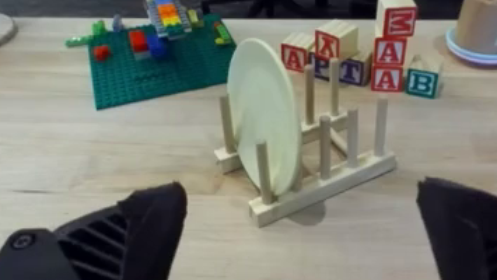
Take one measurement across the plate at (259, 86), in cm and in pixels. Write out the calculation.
Real size ≈ 11.1 cm
Edges: (252, 40), (278, 195)
Size in the image = √((278 − 252)² + (195 − 40)²) = 157 px
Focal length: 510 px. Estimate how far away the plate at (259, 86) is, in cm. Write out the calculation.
Distance = focal length × real size ÷ size in the image = 510 × 11.1 ÷ 157 = 36.1 cm
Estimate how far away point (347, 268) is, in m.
0.348
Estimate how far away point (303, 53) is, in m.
0.526
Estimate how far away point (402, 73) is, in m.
0.498
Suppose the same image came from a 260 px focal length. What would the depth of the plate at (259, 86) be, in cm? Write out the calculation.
Distance = focal length × real size ÷ size in the image = 260 × 11.1 ÷ 157 = 18.4 cm
